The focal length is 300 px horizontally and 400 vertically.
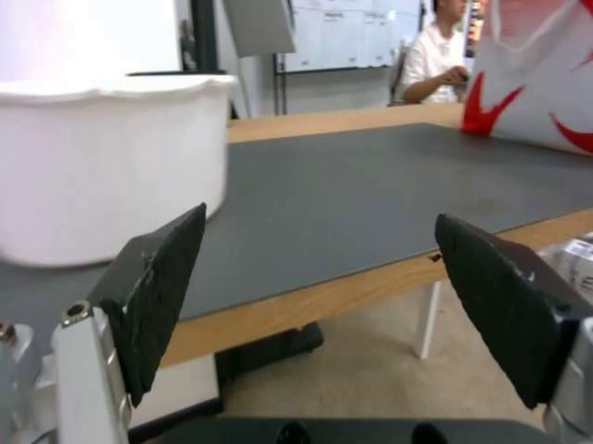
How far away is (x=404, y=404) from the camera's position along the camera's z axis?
1114 mm

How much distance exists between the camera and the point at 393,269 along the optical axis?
258mm

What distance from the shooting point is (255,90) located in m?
2.935

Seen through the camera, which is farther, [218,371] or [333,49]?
[333,49]

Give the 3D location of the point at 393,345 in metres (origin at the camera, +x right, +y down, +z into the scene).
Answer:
(0.437, 0.404, 1.333)

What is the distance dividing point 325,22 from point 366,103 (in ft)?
2.782

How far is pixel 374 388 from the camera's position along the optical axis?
3.815ft

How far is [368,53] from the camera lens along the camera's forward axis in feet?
10.218

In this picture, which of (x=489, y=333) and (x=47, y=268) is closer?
(x=489, y=333)

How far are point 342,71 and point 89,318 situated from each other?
340.9cm

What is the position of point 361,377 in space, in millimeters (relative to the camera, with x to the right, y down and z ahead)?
(266, 460, 1201)

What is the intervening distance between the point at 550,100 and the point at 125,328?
58.8 cm

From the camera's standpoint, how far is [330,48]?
292.4cm

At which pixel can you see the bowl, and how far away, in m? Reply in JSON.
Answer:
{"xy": [105, 166], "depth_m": 0.216}

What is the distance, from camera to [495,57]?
495 mm

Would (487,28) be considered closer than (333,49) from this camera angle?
Yes

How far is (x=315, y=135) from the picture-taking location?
23.77 inches
